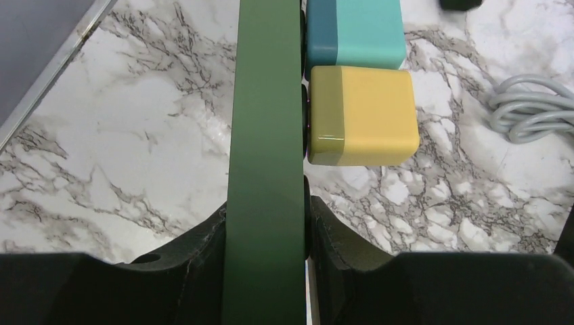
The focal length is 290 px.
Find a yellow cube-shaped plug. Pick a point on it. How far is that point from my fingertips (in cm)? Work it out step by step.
Where the fingertips would meet: at (275, 203), depth ≈ 14.9 cm
Yellow cube-shaped plug: at (363, 131), depth ≈ 11.7 cm
Forward = object depth − fingertip depth = 11.7 − 14.9 = -3.2 cm
Right of the fingertips ≈ 3.7 cm
Down from the fingertips ≈ -3.2 cm
Total distance = √(forward² + right² + down²) = √((-3.2)² + 3.7² + (-3.2)²) = 5.8 cm
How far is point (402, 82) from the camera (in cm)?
12.4
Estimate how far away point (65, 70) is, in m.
0.23
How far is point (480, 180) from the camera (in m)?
0.28
